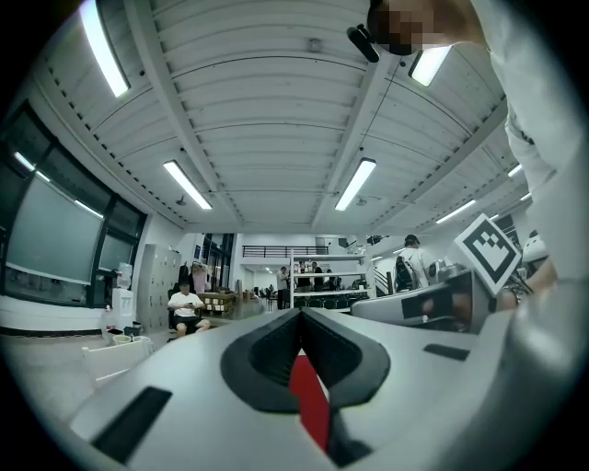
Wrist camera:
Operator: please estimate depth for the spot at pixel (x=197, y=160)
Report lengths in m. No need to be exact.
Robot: 1.47 m.
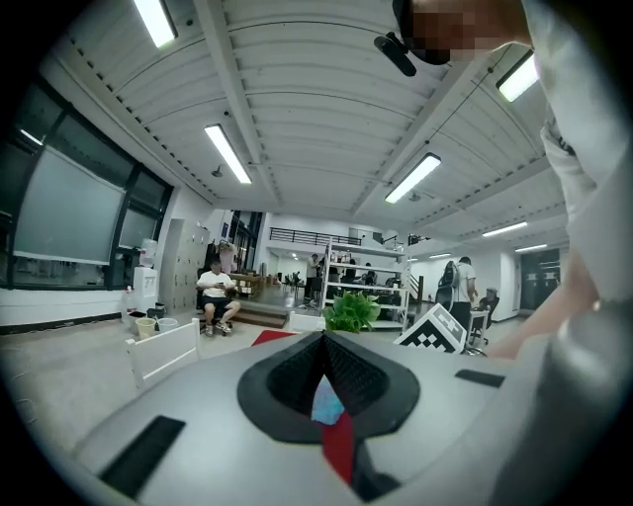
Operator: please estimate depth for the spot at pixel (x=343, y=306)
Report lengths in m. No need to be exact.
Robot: 0.59 m.
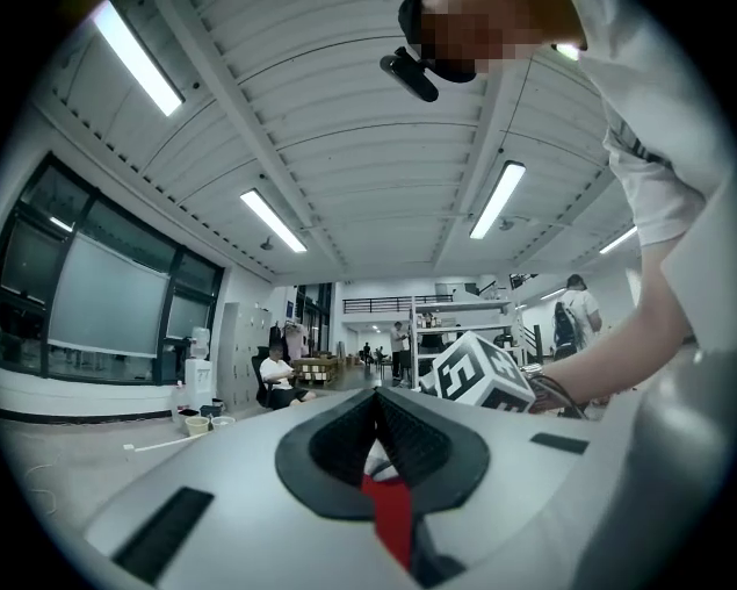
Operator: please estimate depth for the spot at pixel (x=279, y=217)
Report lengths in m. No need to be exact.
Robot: 1.76 m.
